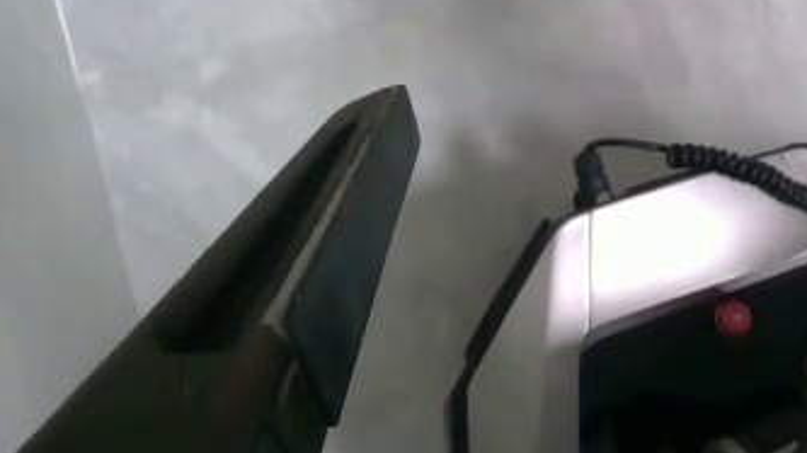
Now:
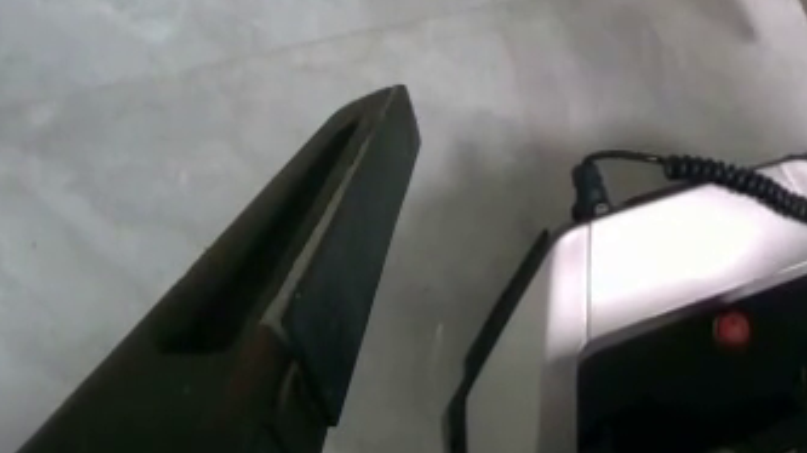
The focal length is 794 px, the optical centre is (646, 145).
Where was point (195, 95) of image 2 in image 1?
[348, 52]
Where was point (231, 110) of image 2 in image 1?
[381, 66]
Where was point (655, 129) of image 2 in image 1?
[763, 90]
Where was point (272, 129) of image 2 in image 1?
[419, 84]
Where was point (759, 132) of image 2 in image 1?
out of view
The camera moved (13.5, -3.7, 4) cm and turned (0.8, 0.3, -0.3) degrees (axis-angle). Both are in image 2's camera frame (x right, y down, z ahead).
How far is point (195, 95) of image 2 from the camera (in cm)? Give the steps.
Same point in image 1: (348, 52)
Lens distortion: small
With the camera's turn undone = (348, 52) rotated by (-0.8, -0.3, 0.3) degrees = (344, 61)
Shift in x = 344 - 195 = 149 px
Pixels from centre = 344 - 646 = -302 px
Depth = (focal length * move right - pixels from centre * move ahead) / shift = (794 * 13.5 - (-302) * 4) / 149 = (10719 - (-1208)) / 149 = 11927 / 149 = 80.0 cm
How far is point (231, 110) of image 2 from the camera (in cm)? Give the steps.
Same point in image 1: (381, 66)
Lens distortion: small
With the camera's turn undone = (381, 66) rotated by (-0.8, -0.3, 0.3) degrees = (377, 76)
Shift in x = 377 - 231 = 146 px
Pixels from centre = 377 - 646 = -269 px
Depth = (focal length * move right - pixels from centre * move ahead) / shift = (794 * 13.5 - (-269) * 4) / 146 = (10719 - (-1076)) / 146 = 11795 / 146 = 80.8 cm
